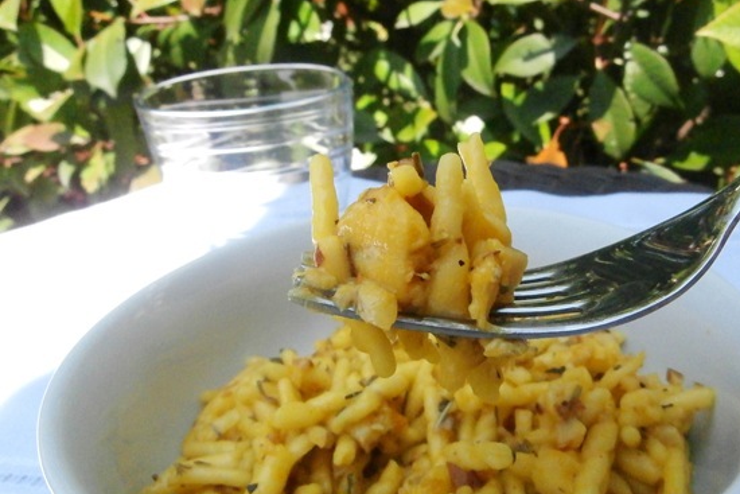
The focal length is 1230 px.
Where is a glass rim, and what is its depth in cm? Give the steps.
Pixel: (234, 72)
Endpoints: (132, 101), (350, 80)
Size in pixels = √((350 − 132)² + (101 − 80)²) = 219 px
True size ≈ 8.5 cm
Distance from the camera = focal length × true size / size in pixels = 1230 × 8.5 / 219 = 47.7 cm
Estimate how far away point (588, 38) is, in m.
0.533
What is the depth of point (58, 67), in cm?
53.5
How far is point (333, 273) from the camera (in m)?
0.303
